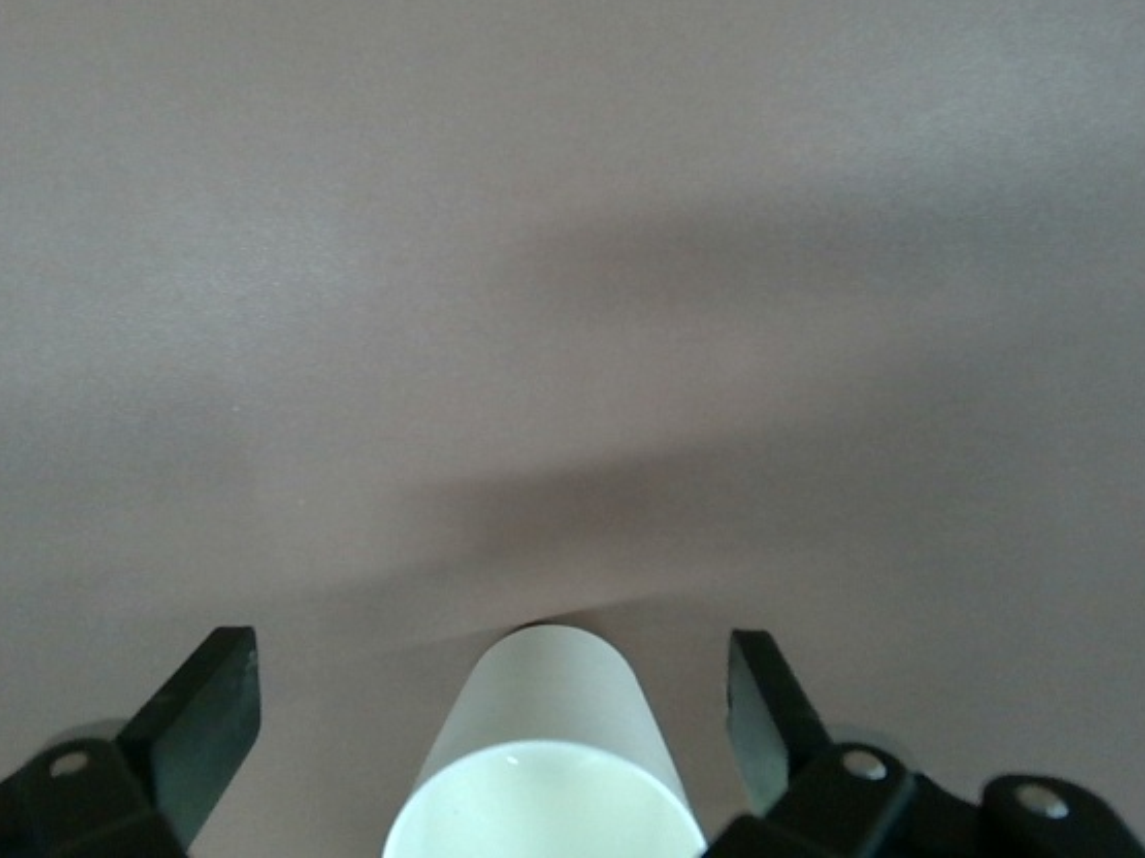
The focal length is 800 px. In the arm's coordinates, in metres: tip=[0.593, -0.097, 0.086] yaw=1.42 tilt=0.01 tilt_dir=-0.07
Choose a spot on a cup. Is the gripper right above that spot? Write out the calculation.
Cup: at (549, 743)
Where the gripper would land: (511, 537)
Offset right in the picture ≈ 0.012 m
Offset up in the picture ≈ -0.023 m
Picture right, in the arm's axes = (cos(yaw), sin(yaw)) = (cos(1.42), sin(1.42)) = (0.150, 0.989)
Picture up, in the arm's axes = (-sin(yaw), cos(yaw)) = (-0.989, 0.150)
Move = offset right · picture right + offset up · picture up = 0.012 · (0.150, 0.989) + (-0.023) · (-0.989, 0.150) = (0.025, 0.008) m
New position = tip + move = (0.593, -0.097) + (0.025, 0.008) = (0.618, -0.089) m
Length of the move = √(0.025² + 0.008²) = 0.026 m
Lined up (within 0.02 m)? 0.026 ≥ 0.02, so no
